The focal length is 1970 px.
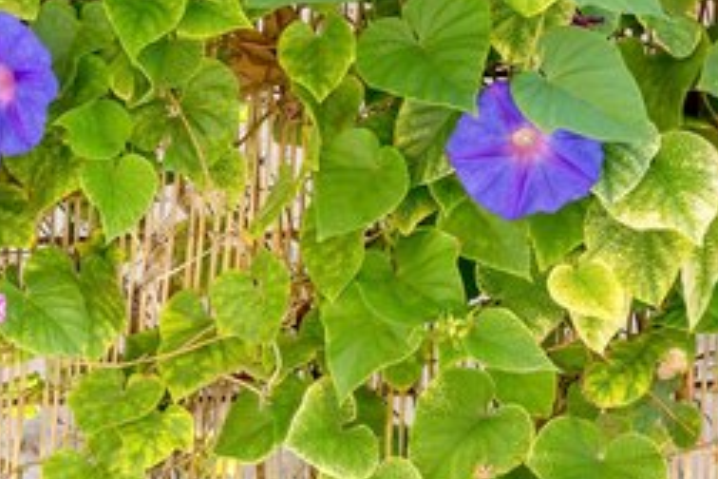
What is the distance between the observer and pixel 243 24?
1.27m

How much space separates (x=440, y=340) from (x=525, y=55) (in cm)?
22

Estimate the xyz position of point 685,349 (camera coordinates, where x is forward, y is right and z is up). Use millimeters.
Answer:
(1401, 233, -78)

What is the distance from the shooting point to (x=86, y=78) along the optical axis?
133 centimetres

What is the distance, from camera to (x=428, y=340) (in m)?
1.39

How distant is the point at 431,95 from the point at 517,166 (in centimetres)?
7

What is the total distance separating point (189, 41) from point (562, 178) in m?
0.26

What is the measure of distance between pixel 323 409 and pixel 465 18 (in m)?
0.30

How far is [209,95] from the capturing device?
4.33ft

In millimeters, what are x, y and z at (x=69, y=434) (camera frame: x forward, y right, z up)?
(1484, -216, -146)

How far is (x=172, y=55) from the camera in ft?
4.28

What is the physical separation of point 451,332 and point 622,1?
0.90ft

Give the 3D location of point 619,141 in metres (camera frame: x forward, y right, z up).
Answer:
(1.22, 0.16, 0.06)

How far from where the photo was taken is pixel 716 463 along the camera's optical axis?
147cm

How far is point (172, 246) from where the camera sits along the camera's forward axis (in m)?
1.44

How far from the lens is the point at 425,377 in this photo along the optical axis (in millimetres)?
1450

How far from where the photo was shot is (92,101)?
1320mm

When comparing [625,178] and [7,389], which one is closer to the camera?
[625,178]

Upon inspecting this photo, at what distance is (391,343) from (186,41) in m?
0.24
